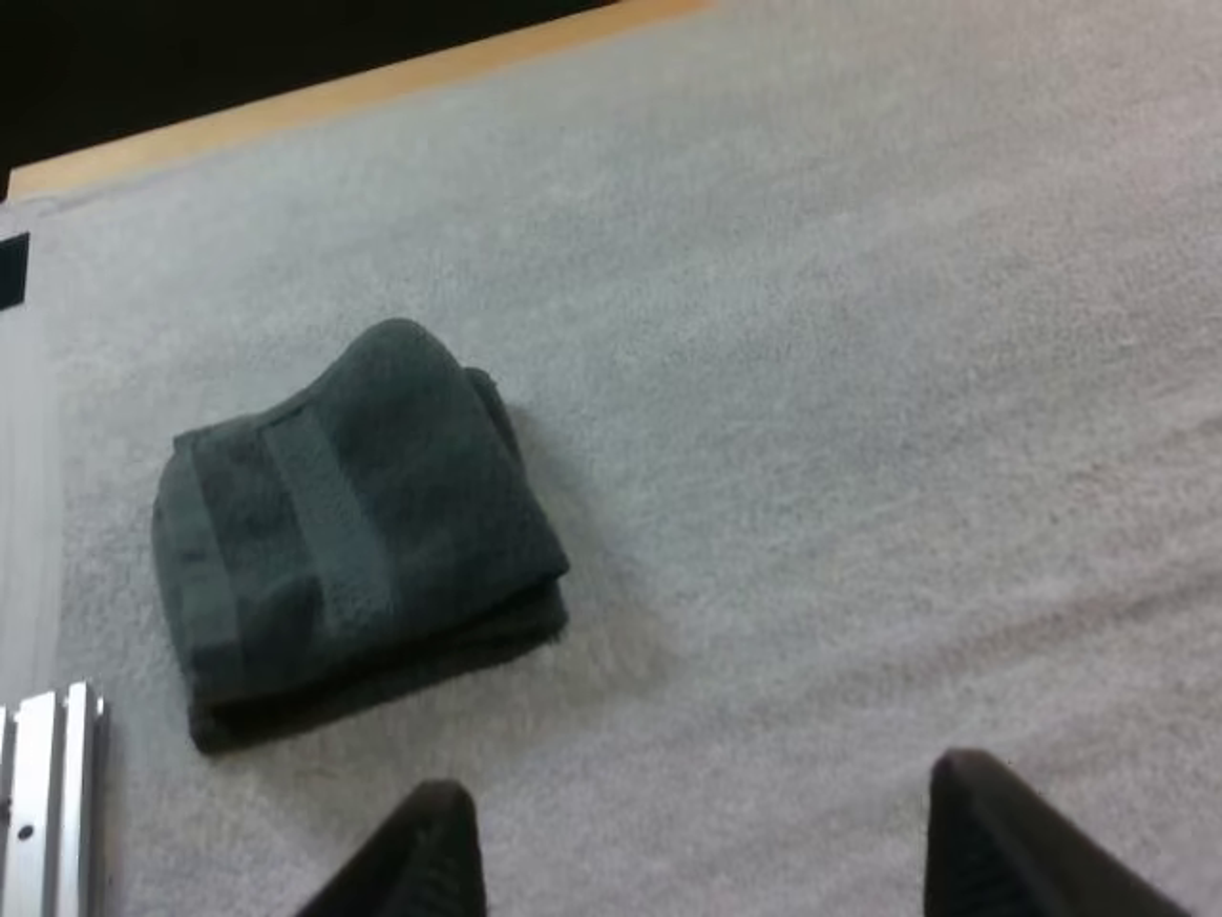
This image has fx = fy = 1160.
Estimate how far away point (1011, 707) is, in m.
0.38
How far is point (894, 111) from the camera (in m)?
0.59
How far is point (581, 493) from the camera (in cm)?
46.0
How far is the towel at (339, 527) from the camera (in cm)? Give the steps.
Actual size ≈ 13.7 cm
Opposite edges: (160, 588), (520, 466)
Apparent size = √((520 - 160)² + (588 - 466)²) = 380 px
Depth = focal length × actual size / apparent size = 1160 × 13.7 / 380 = 41.8 cm
